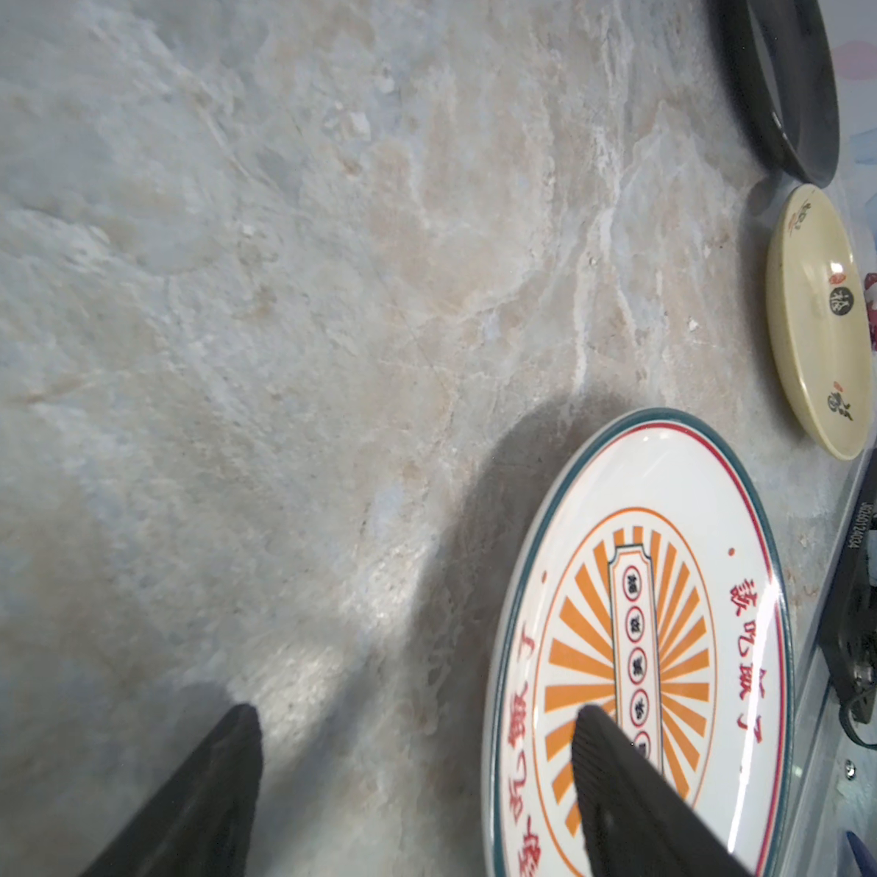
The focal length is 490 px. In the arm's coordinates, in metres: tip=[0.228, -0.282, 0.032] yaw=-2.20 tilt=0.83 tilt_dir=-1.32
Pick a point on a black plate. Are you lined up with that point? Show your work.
Black plate: pixel (774, 29)
Where the gripper would land if it went straight down: (368, 691)
Error right in the image ≈ 0.267 m
Error up in the image ≈ 0.309 m
Image right, in the arm's axes = (cos(yaw), sin(yaw)) = (cos(-2.20), sin(-2.20)) = (-0.589, -0.808)
Image up, in the arm's axes = (-sin(yaw), cos(yaw)) = (0.808, -0.589)
Move = error right × image right + error up × image up = 0.267 × (-0.589, -0.808) + 0.309 × (0.808, -0.589) = (0.092, -0.398) m
Goal = tip + move = (0.228, -0.282) + (0.092, -0.398) = (0.320, -0.680) m
Distance to move = √(0.092² + (-0.398)²) = 0.408 m
Lined up (within 0.02 m)? 0.408 ≥ 0.02, so no
